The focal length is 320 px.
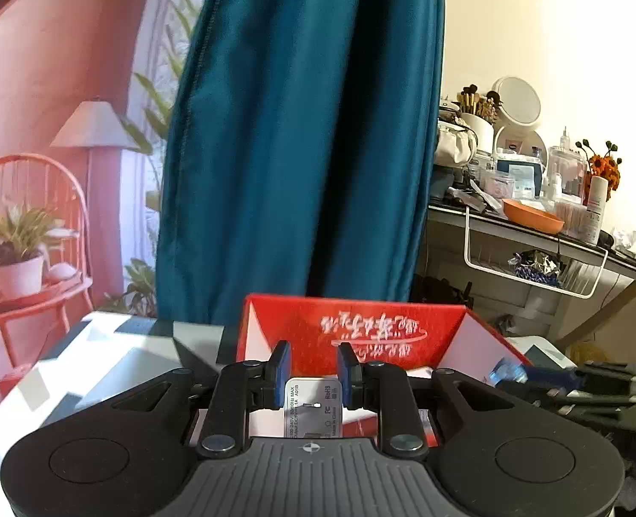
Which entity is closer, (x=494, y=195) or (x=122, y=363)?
(x=122, y=363)

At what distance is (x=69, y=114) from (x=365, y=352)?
828mm

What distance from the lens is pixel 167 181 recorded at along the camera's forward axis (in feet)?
1.311

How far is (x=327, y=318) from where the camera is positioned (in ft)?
1.265

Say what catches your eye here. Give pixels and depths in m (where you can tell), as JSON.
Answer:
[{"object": "open red strawberry box", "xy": [361, 327], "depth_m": 0.395}, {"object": "teal curtain", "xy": [305, 155], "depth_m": 0.430}, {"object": "white power adapter", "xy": [314, 405]}, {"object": "printed chair", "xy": [75, 289], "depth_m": 0.663}, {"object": "wire basket", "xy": [531, 275]}]

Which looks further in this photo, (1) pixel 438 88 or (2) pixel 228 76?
(1) pixel 438 88

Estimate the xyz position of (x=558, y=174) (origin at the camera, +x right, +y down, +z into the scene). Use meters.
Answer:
(0.722, -0.260, 0.731)

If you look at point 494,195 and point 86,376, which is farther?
point 494,195

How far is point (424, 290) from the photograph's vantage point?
3.165 feet

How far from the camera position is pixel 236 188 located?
17.15 inches

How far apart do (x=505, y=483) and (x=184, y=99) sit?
45.0 centimetres

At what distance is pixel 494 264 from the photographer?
2.119ft

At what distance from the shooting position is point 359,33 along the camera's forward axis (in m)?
0.405

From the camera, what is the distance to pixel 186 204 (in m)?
0.430

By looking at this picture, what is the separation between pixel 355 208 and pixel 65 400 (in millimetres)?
507

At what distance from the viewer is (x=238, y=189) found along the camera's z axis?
1.430ft

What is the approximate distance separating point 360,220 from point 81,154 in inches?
27.35

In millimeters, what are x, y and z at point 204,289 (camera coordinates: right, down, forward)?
(-190, 51, 509)
